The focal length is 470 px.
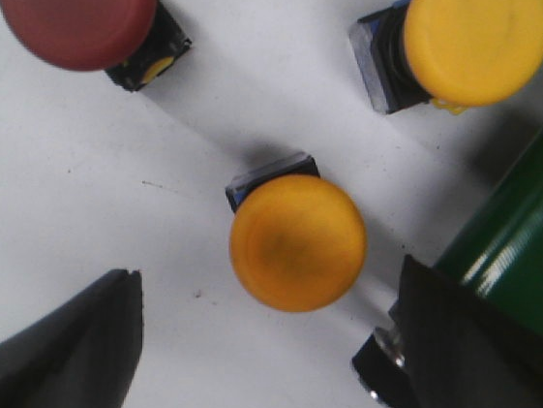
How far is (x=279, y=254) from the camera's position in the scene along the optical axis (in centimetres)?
13.0

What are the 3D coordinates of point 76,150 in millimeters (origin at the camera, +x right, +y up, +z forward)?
(-80, 22, 195)

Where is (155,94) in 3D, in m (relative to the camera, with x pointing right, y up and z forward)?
(-0.047, 0.045, 0.193)

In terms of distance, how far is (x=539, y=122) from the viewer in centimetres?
20.3

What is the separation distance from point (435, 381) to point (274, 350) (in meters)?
0.125

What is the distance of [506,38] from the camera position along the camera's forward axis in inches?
4.83

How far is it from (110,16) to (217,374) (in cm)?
15.9

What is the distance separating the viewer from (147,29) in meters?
0.122

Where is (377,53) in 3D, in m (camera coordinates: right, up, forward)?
(0.037, 0.052, 0.164)

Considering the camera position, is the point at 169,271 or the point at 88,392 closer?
the point at 88,392

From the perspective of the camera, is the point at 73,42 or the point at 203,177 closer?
the point at 73,42

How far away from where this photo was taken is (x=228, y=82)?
194mm

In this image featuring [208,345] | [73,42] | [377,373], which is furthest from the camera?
[208,345]

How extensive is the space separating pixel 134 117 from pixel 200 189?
0.040 meters

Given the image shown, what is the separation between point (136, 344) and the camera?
112 mm

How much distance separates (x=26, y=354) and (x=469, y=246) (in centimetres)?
12.0

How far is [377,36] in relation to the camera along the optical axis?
16.4 cm

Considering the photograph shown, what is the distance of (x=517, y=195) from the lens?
14.1cm

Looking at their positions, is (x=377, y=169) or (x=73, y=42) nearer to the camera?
(x=73, y=42)

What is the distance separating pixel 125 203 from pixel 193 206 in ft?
0.093

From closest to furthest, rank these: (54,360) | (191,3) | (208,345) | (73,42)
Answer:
(54,360)
(73,42)
(191,3)
(208,345)

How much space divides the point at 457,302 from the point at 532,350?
1.9cm

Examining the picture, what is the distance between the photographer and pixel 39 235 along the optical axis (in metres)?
0.201
